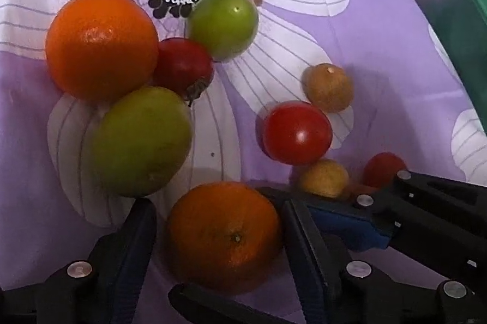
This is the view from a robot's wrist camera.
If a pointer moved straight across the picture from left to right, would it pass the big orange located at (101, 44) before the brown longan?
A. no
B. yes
B.
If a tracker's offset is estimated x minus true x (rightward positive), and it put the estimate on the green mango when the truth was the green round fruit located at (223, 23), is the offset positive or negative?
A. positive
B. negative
B.
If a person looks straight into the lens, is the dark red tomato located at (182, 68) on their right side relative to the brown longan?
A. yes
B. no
A.
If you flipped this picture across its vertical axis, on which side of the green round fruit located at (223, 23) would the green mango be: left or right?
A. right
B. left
A.
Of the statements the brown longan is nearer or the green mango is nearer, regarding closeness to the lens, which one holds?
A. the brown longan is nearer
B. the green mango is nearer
B.
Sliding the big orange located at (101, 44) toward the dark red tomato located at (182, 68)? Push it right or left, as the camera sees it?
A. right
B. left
A.
